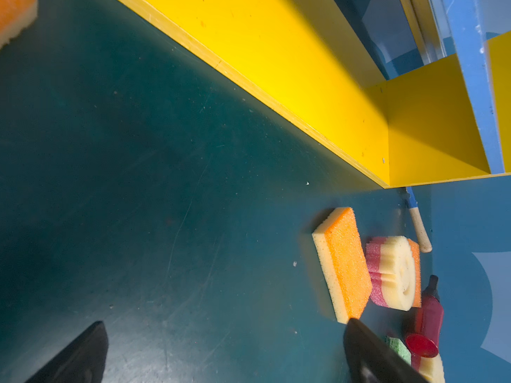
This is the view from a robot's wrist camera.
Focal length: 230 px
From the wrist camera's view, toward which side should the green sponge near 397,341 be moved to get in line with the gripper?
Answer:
left
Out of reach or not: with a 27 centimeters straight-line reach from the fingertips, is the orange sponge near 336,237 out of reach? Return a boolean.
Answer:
false
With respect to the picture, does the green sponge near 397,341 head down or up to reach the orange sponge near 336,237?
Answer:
up
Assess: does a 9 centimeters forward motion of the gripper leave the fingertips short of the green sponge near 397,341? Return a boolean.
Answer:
true
